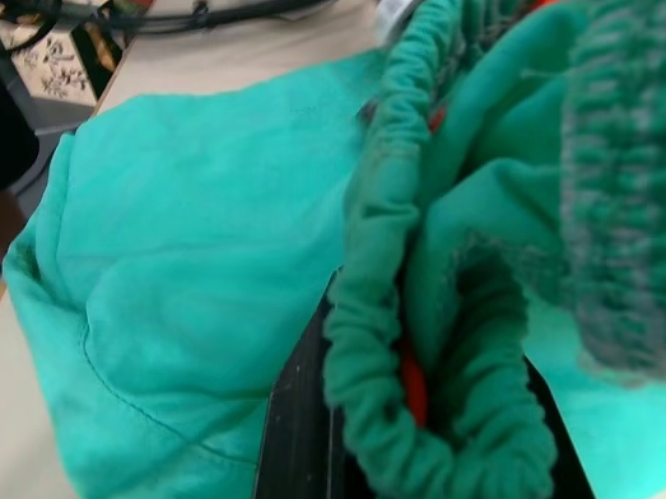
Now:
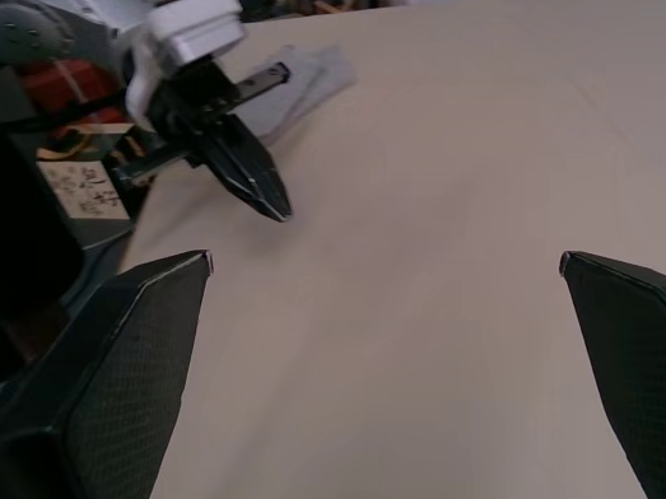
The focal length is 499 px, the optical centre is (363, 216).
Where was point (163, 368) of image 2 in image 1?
on the gripper
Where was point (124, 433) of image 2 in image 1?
on the gripper
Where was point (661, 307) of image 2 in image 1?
on the gripper
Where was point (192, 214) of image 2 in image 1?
hidden
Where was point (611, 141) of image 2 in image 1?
out of view
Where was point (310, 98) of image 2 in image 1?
out of view
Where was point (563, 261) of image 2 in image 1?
on the gripper
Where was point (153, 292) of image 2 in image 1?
on the gripper
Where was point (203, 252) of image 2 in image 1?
on the gripper
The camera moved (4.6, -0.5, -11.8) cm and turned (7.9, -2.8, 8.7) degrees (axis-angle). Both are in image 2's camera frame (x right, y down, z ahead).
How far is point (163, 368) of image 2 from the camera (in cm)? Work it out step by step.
In image 1: it moves with the camera, so can't triangulate
Depth by eye ~ 7.9 cm
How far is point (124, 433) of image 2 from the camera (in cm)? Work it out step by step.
In image 1: it moves with the camera, so can't triangulate
Depth by eye ~ 6.5 cm
